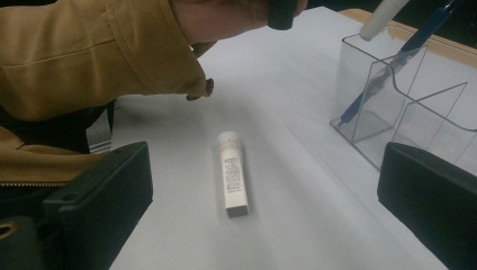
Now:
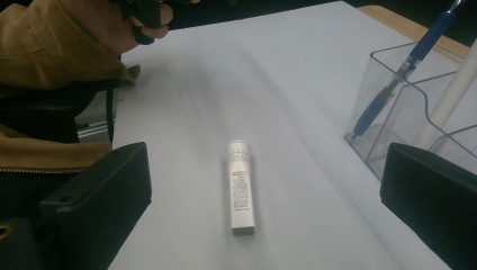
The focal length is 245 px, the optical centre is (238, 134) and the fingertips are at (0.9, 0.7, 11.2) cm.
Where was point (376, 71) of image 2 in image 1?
[350, 56]
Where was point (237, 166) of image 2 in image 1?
[229, 154]
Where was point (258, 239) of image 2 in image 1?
[251, 218]
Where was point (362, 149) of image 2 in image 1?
[348, 132]
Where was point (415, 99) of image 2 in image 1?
[384, 73]
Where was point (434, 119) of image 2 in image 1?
[401, 88]
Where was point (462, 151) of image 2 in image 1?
[436, 117]
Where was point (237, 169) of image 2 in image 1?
[229, 156]
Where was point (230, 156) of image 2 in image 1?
[221, 146]
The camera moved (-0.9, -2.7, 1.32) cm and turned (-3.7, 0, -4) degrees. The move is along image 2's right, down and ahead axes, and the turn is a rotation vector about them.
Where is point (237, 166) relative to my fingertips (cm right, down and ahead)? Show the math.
Same point in image 1: (229, 154)
Lens distortion: small
Corrected for the turn = (229, 154) rotated by (3.7, 0, 4) degrees = (228, 137)
Shift in y = 137 − 166 = -29 px
Pixels from centre = 137 − 134 = 3 px
Depth = (focal length × move down − pixels from centre × move ahead) ÷ shift = (245 × (-2.7) − 3 × 1.32) ÷ (-29) = (-661.5 − 3.96) ÷ (-29) = -665.46 ÷ (-29) = 22.9 cm
Right of the camera = (x − centre x) × depth ÷ focal length = (237 − 238) × 22.9 ÷ 245 = -0.1 cm
Down from the camera = (y − centre y) × depth ÷ focal length = (166 − 134) × 22.9 ÷ 245 = 3.0 cm
From the fingertips = (right, down, depth) − fingertips = (-0.1, 3.0, 22.9) − (0.9, 0.7, 11.2) = (-1.0, 2.3, 11.7) cm
Would closing now pinch that exact spot? no
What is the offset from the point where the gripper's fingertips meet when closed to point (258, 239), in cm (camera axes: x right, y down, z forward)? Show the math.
Same point in image 1: (251, 218)
Lens distortion: small
Corrected for the turn = (251, 218) rotated by (3.7, 0, 4) degrees = (246, 201)
Shift in y = 201 − 239 = -38 px
Pixels from centre = 201 − 134 = 67 px
Depth = (focal length × move down − pixels from centre × move ahead) ÷ shift = (245 × (-2.7) − 67 × 1.32) ÷ (-38) = (-661.5 − 88.44) ÷ (-38) = -749.94 ÷ (-38) = 19.7 cm
Right of the camera = (x − centre x) × depth ÷ focal length = (258 − 238) × 19.7 ÷ 245 = 1.6 cm
Down from the camera = (y − centre y) × depth ÷ focal length = (239 − 134) × 19.7 ÷ 245 = 8.4 cm
From the fingertips = (right, down, depth) − fingertips = (1.6, 8.4, 19.7) − (0.9, 0.7, 11.2) = (0.7, 7.7, 8.5) cm
Would closing now pinch that exact spot? no
